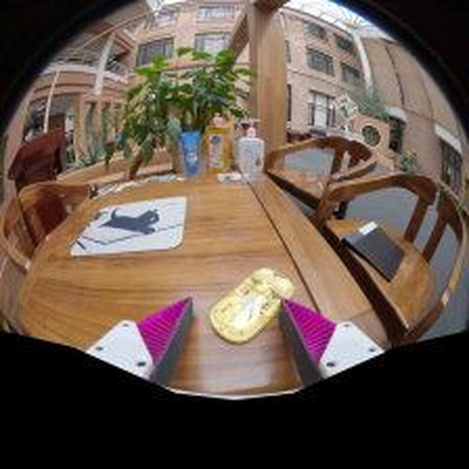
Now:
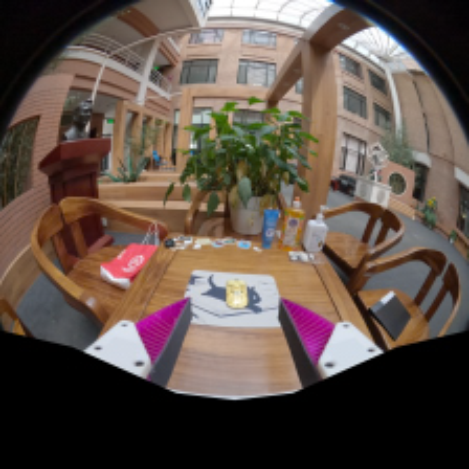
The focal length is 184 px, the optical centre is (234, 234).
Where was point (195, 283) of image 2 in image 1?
[99, 218]
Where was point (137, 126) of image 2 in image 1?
[96, 115]
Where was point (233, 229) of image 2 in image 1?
hidden
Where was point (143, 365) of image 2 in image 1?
on the gripper
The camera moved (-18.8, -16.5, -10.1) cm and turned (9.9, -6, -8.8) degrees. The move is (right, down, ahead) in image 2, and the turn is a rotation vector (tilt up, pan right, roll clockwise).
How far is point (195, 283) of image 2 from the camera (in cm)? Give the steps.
Same point in image 1: (99, 218)
Lens distortion: too large to triangulate
Depth ~ 51.1 cm
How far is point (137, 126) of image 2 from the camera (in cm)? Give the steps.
Same point in image 1: (96, 115)
Lens distortion: too large to triangulate
Depth ~ 452.4 cm
